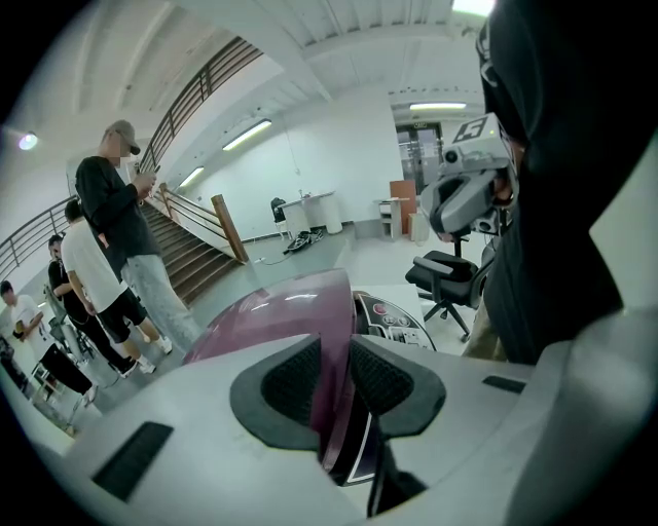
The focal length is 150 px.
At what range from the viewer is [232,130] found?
2.225 meters

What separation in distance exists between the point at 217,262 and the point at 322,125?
3136 millimetres

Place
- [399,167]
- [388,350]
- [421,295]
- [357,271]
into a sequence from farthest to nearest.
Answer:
[399,167], [357,271], [421,295], [388,350]

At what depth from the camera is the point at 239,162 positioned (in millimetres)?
2935

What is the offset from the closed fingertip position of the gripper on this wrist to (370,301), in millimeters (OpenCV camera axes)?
(47, 5, 108)

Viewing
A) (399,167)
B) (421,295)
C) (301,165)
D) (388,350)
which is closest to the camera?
(388,350)

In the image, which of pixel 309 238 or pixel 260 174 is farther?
pixel 260 174

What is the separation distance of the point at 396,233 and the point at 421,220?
49.8 centimetres

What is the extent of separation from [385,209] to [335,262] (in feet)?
4.377

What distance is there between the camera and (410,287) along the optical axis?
0.535 metres

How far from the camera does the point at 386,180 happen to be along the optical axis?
255.3cm

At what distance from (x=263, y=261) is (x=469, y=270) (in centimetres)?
267.2

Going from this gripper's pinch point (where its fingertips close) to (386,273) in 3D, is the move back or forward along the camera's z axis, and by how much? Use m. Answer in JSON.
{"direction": "forward", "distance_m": 1.783}

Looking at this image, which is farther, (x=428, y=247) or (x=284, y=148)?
(x=284, y=148)

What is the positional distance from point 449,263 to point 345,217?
2310 millimetres

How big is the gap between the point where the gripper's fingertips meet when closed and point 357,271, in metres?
1.993

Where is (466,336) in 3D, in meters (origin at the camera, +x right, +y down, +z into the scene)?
(1.028, 0.583, 0.906)

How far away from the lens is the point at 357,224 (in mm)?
3059

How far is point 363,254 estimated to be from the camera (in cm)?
244.4

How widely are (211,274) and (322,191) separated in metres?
2.534

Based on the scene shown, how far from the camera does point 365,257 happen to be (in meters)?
2.341

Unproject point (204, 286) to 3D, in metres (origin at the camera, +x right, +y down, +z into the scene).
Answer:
(-2.020, 0.393, 2.008)

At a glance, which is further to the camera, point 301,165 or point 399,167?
point 301,165

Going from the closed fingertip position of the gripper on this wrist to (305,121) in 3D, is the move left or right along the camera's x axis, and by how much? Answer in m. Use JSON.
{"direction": "left", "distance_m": 0.512}

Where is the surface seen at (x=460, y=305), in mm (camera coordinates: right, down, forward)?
(798, 280, 794)

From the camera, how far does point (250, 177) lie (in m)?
3.066

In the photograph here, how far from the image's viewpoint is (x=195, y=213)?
8.043ft
